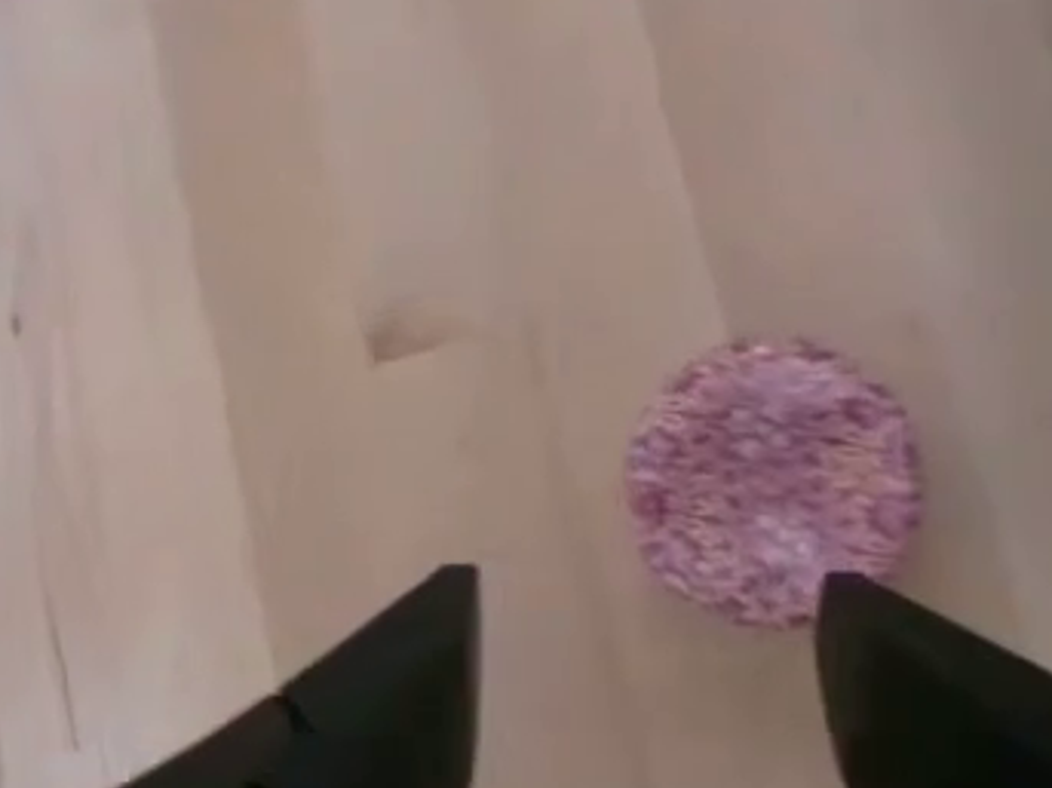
Question: How wide is the pink speckled holder where the fingers would close on it (centimetres)?
Answer: The span of the pink speckled holder from edge to edge is 6.0 centimetres.

